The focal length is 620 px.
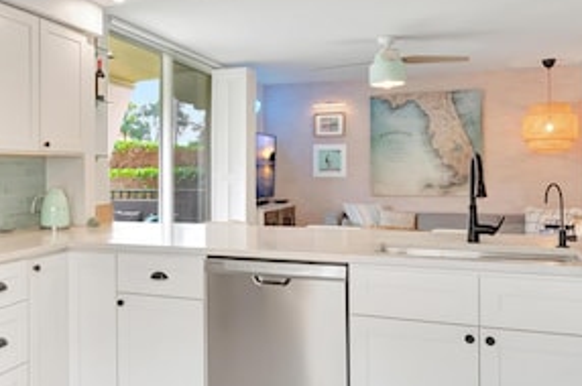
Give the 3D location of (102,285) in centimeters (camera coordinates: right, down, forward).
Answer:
(-89, 44, 283)

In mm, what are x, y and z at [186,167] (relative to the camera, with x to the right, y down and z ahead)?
(-985, -237, 5661)

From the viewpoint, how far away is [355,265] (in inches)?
99.9

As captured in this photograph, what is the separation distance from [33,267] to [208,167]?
369 centimetres

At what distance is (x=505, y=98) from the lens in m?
7.36

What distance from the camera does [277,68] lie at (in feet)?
22.0

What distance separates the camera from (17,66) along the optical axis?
2.82 meters

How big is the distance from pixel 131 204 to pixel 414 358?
3.06 meters

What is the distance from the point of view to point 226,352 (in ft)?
8.80

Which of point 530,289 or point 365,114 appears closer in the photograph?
point 530,289

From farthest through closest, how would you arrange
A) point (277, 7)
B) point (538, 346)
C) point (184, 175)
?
point (184, 175)
point (277, 7)
point (538, 346)

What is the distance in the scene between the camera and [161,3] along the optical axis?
3768mm

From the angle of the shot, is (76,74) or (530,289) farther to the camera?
(76,74)

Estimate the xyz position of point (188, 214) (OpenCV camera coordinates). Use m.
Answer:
(-0.98, 0.20, 5.77)

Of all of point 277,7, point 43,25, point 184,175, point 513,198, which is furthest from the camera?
point 513,198

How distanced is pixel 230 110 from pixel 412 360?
13.7ft

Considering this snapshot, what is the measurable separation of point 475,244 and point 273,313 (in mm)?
932

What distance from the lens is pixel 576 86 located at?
7.20 metres

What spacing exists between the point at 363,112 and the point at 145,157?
138 inches

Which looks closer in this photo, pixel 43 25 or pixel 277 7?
pixel 43 25

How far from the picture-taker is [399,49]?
5647mm

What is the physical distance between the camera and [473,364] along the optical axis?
2436mm

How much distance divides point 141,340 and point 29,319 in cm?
51
